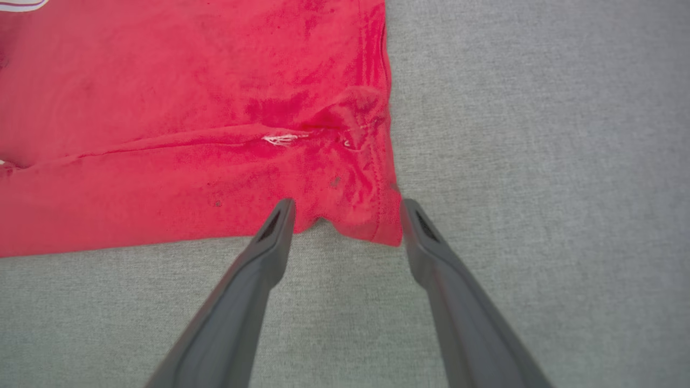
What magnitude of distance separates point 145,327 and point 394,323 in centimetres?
15.5

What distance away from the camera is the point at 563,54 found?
0.551ft

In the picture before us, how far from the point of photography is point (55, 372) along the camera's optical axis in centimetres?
16.9

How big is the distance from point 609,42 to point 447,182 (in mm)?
153

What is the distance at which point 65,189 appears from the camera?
177 mm

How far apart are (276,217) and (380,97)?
9.2 centimetres

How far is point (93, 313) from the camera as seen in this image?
0.167 meters

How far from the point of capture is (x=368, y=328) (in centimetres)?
14.9

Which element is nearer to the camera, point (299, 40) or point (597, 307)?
point (597, 307)

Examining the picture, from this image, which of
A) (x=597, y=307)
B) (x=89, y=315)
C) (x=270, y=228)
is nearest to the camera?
(x=270, y=228)

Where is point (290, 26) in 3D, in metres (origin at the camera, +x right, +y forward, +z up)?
(-0.038, 0.188, 0.118)

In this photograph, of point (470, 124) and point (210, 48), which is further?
point (210, 48)

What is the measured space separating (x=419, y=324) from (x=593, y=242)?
0.358 ft

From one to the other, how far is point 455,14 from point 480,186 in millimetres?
124

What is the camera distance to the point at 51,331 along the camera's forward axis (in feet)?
0.556

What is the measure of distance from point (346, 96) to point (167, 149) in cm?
12.3

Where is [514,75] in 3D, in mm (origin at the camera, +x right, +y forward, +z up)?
(110, 167, 75)

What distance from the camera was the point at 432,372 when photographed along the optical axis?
14.3 cm

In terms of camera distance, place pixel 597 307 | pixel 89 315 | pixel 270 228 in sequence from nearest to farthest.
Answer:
pixel 270 228 < pixel 597 307 < pixel 89 315

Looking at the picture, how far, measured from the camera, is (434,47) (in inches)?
6.94

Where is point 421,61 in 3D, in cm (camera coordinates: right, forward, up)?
(5.2, 17.4, 8.6)

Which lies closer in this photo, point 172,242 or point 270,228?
point 270,228

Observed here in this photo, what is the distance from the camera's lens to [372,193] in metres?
0.135
